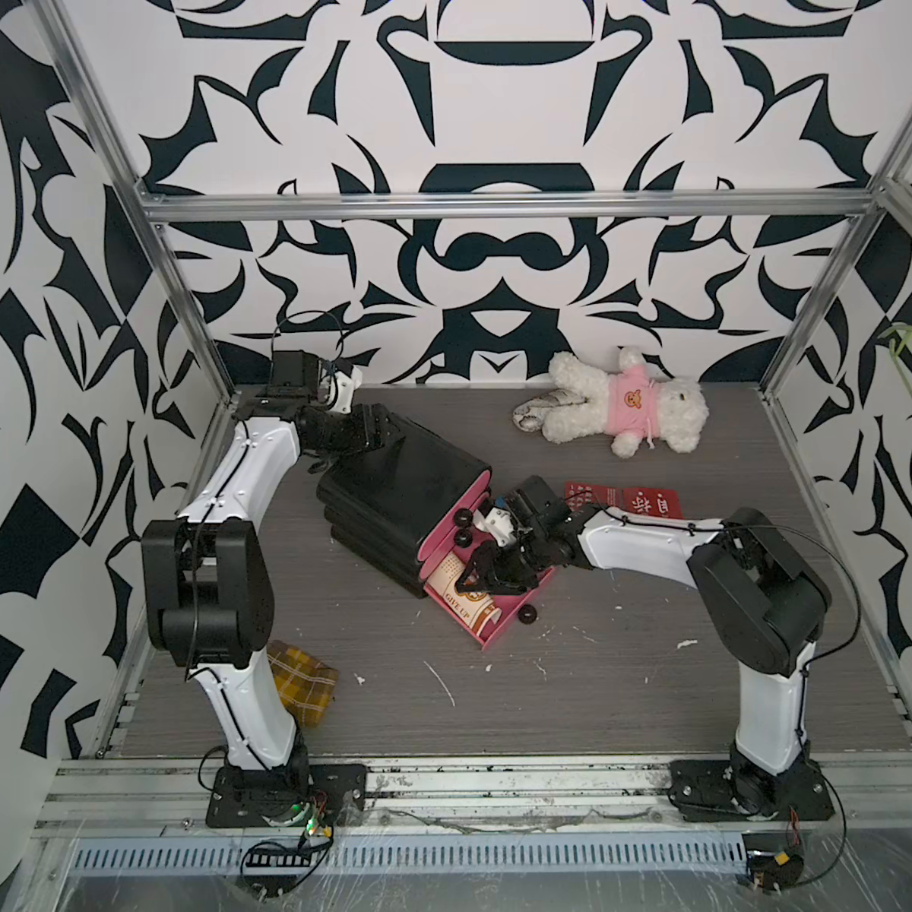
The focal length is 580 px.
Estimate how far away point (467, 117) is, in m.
0.86
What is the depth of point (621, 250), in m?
1.03
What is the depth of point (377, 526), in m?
0.82
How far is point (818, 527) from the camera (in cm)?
104.9
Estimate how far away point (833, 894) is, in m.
0.69
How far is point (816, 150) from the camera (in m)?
0.90
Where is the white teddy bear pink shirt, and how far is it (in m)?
(638, 404), 1.093 m
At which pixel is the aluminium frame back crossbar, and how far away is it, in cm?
(273, 203), 94.7 cm
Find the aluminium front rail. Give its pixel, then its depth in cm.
(84, 796), 76.7 cm
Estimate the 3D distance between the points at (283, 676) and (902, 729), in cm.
89.0
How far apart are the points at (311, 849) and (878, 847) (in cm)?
70.8
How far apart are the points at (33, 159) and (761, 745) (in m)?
1.12
